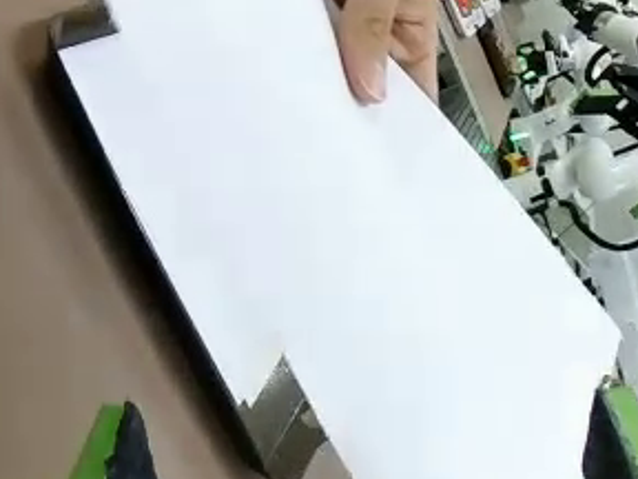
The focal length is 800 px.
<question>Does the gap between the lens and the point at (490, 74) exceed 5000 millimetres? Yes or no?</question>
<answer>no</answer>
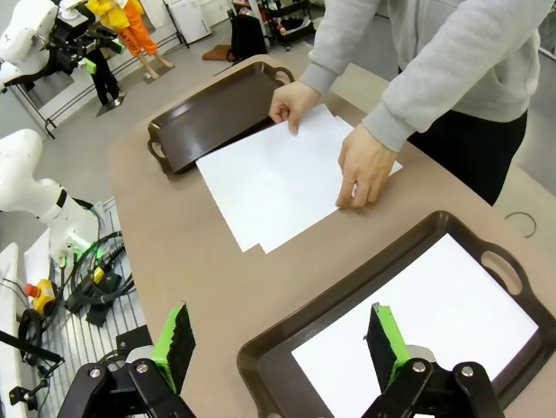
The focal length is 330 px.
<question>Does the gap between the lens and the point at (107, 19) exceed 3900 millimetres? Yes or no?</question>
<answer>no</answer>
